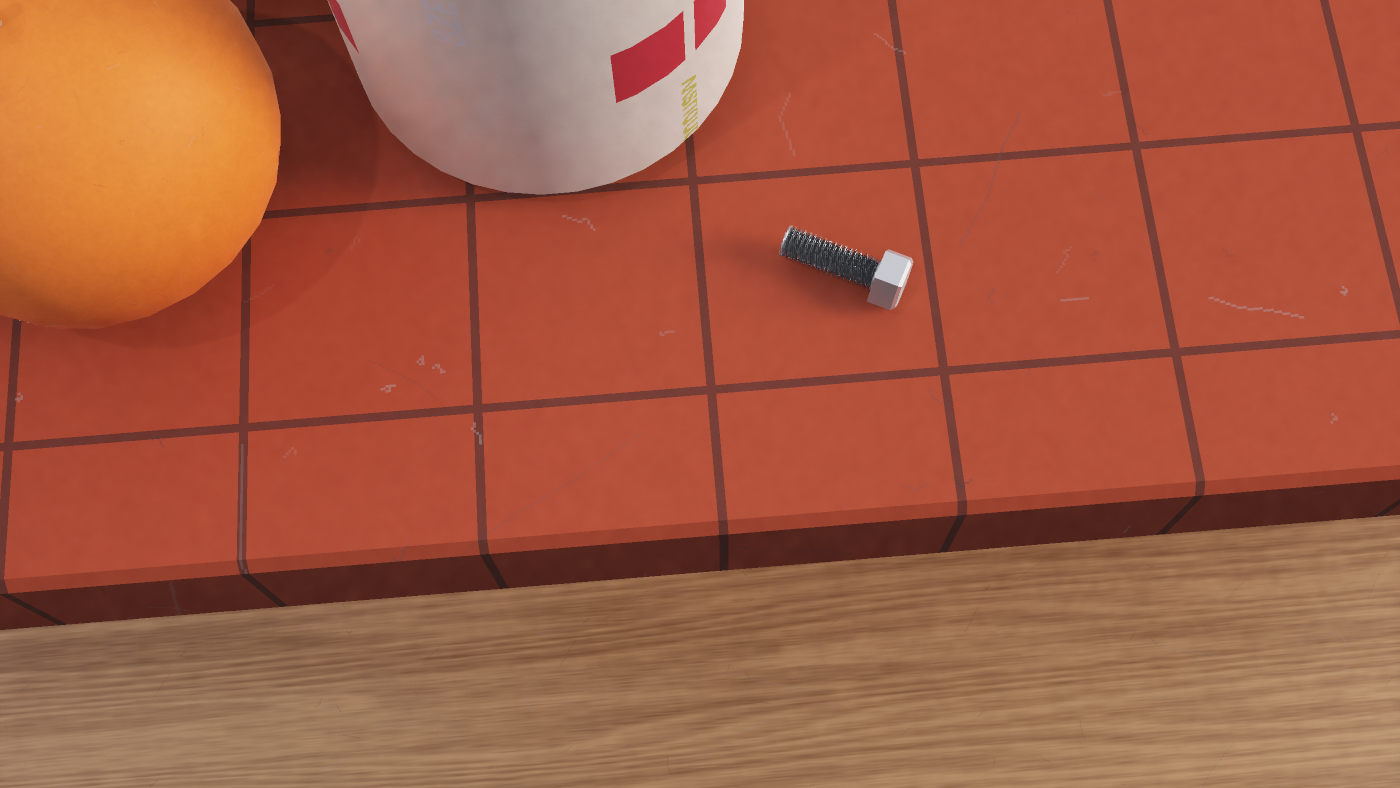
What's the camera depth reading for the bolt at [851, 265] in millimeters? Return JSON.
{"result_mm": 280}
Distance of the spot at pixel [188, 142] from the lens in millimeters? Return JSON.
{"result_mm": 244}
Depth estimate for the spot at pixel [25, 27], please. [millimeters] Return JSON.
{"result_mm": 235}
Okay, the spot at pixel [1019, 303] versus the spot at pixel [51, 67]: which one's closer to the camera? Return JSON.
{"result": "spot at pixel [51, 67]"}
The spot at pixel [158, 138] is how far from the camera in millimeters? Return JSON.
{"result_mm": 241}
